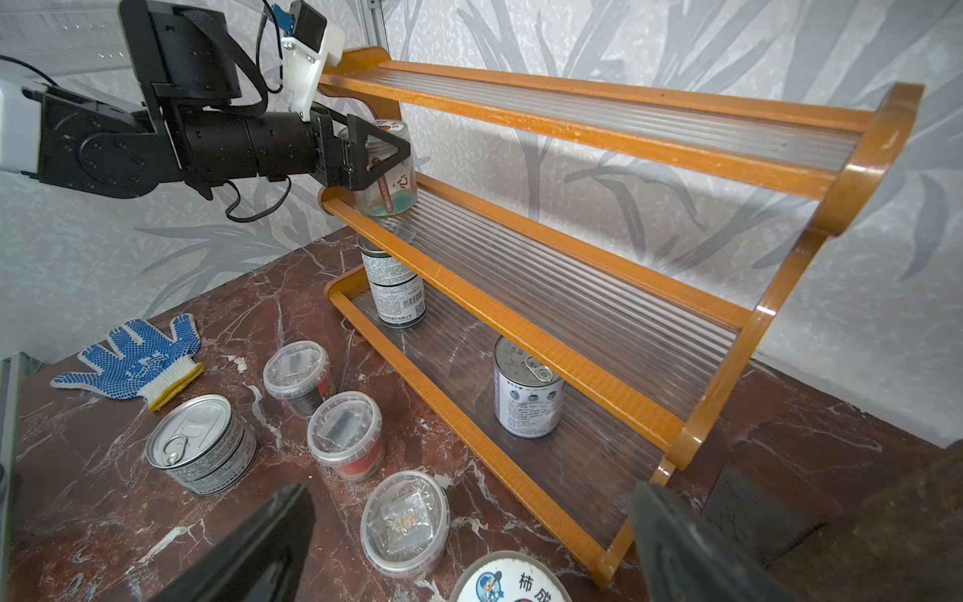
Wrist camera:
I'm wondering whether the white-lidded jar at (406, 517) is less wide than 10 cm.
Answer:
yes
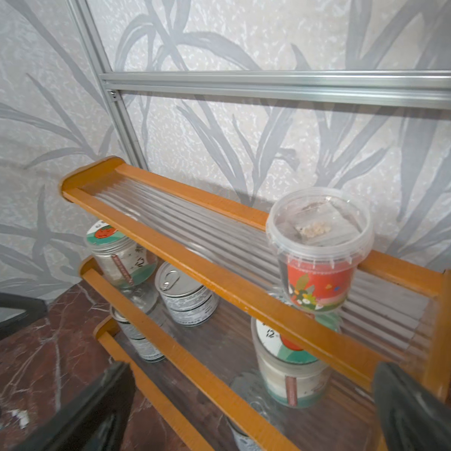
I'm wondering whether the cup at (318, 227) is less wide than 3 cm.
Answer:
no
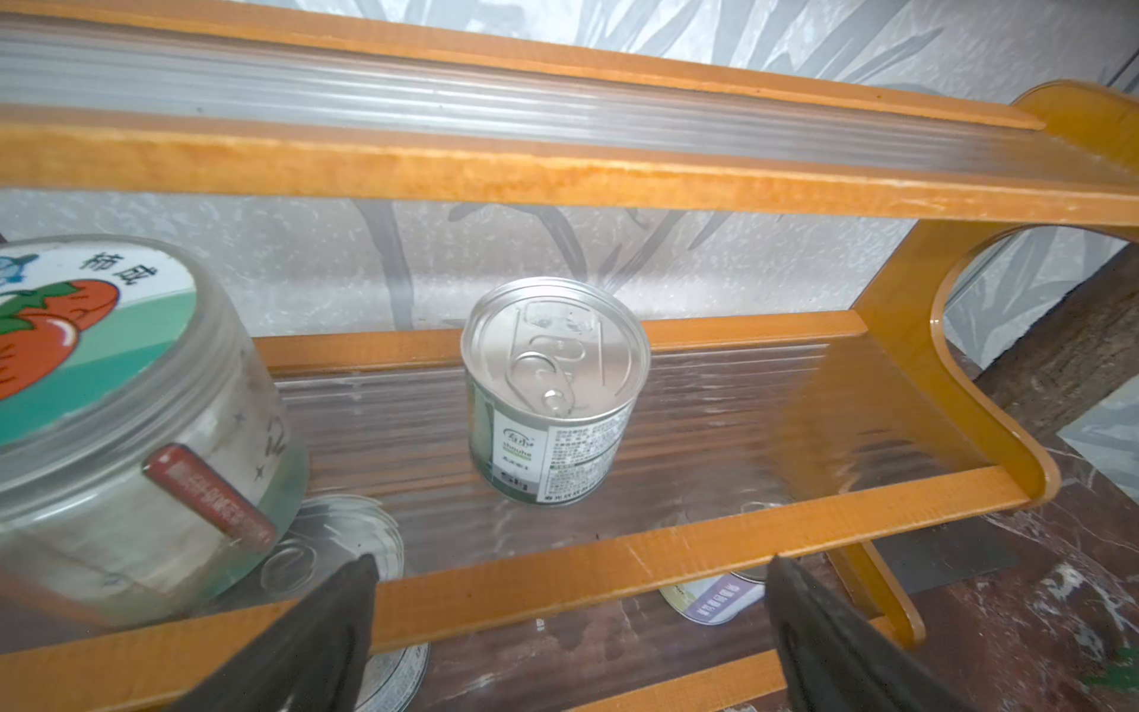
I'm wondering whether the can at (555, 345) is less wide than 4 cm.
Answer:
no
